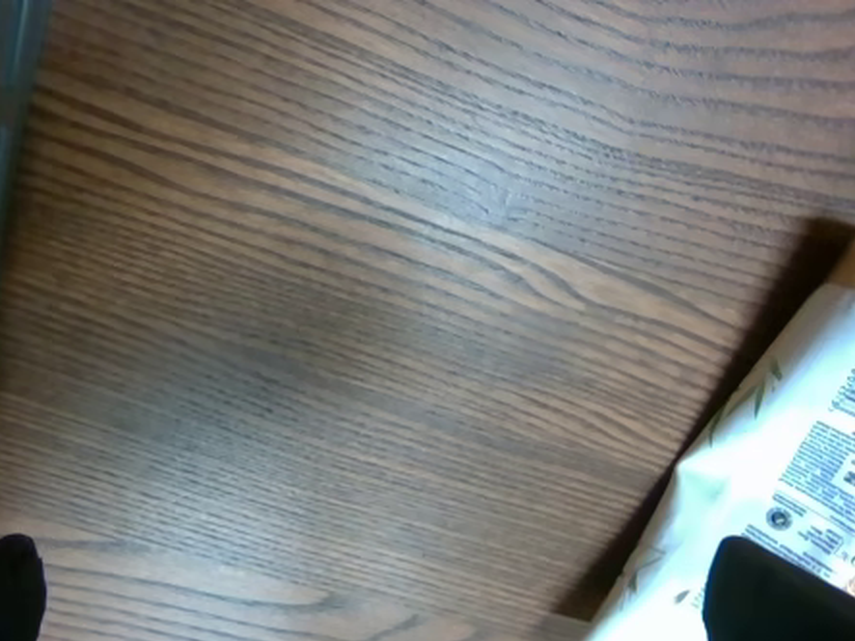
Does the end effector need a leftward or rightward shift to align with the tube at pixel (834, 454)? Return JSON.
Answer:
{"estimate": "right"}
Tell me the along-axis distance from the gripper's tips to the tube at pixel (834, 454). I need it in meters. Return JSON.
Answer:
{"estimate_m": 0.108}
